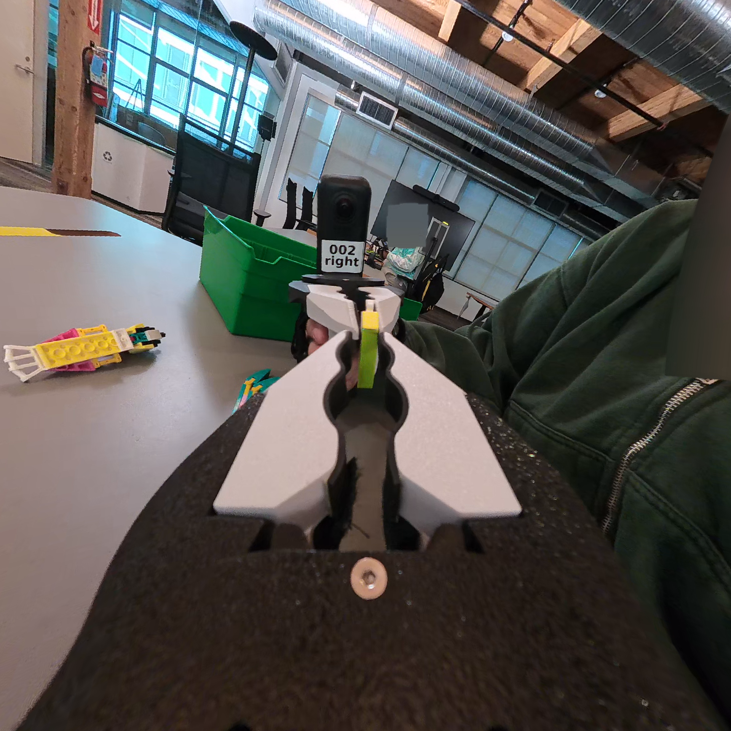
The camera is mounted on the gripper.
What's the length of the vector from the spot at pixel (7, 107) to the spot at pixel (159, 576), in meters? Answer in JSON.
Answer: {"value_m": 5.439}
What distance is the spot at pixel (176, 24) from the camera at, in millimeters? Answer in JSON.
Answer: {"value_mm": 4200}
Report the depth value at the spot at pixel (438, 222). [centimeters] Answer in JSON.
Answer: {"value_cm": 279.6}
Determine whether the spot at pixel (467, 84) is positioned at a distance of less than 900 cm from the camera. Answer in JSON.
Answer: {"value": true}
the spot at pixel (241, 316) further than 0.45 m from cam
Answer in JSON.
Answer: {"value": false}
